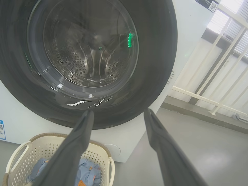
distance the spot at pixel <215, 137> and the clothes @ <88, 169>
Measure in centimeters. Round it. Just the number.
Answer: 136
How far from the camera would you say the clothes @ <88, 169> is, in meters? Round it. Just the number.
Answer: 0.44
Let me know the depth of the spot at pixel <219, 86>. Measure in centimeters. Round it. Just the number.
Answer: 153
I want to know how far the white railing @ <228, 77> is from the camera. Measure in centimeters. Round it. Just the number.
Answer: 149
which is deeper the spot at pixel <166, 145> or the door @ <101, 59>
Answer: door @ <101, 59>
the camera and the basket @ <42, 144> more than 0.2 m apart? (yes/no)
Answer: Yes.
